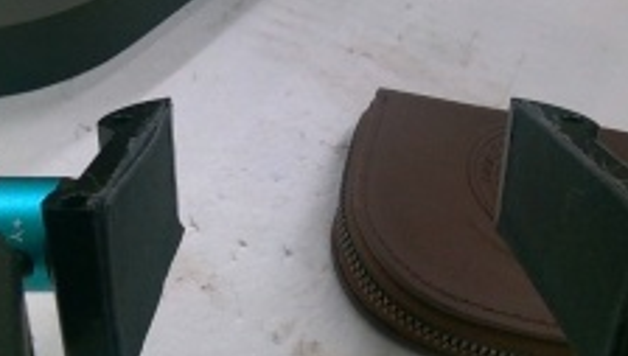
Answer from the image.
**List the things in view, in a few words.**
Two black gripper fingers, a teal gripper part, a zipped case, a dark curved object, a white surface

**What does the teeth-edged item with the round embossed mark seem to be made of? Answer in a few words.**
Leather or imitation leather

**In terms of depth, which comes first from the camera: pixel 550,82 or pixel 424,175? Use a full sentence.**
From the camera's viewpoint, the closer of pixel 550,82 and pixel 424,175 is pixel 424,175.

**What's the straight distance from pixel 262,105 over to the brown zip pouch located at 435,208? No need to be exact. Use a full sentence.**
Measured point to point, pixel 262,105 and the brown zip pouch located at 435,208 are 0.08 m apart.

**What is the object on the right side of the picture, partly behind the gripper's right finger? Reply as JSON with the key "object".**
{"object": "brown zip pouch"}

